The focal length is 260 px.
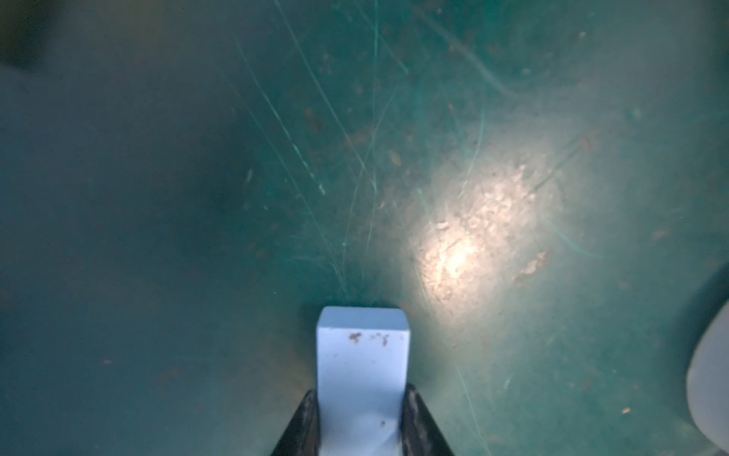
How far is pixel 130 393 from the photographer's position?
10.1 cm

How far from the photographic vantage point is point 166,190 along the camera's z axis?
82 millimetres

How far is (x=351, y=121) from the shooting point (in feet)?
0.251

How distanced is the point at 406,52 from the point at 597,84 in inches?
2.19

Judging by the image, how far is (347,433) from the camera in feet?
0.278

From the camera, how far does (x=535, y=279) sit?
0.288ft

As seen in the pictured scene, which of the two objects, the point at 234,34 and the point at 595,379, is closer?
the point at 234,34

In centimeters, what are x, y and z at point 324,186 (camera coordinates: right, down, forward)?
(-1.1, -1.8, 8.1)

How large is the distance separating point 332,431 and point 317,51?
10.9 centimetres

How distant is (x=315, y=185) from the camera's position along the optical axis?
0.081m

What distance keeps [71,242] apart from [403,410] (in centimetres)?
12.3

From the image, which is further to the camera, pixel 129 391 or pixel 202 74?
pixel 129 391

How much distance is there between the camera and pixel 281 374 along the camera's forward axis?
3.87 inches

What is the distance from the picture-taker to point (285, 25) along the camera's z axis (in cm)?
7.1

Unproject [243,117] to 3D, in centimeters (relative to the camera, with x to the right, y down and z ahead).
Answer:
(-3.5, -3.7, 7.6)

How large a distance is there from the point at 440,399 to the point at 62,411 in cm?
15.4

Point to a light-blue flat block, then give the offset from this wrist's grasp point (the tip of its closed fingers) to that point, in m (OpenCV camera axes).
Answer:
[361,355], offset (0.001, -0.020, -0.014)
